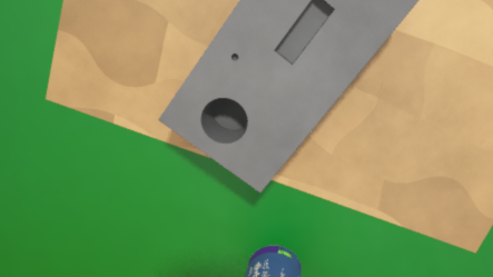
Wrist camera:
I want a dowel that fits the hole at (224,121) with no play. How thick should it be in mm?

roughly 34 millimetres

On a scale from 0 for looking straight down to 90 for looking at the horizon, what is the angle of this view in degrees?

roughly 18°

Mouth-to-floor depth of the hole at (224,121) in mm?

roughly 40 millimetres

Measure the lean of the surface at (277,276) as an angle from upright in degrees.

roughly 0°

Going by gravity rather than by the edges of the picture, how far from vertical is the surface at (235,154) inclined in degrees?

roughly 90°

